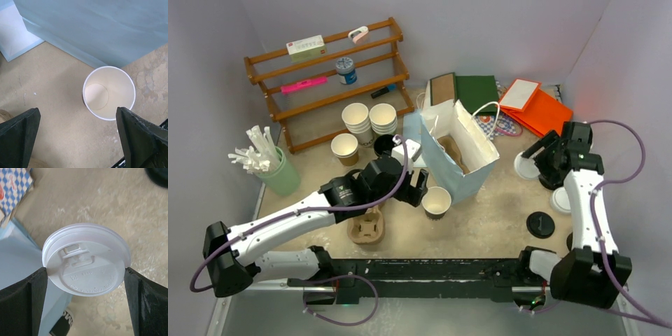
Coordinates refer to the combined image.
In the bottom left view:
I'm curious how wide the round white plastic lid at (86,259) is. Looks like 8.5 cm.
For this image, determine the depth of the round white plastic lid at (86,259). The camera is 14.2 cm from the round white plastic lid at (86,259).
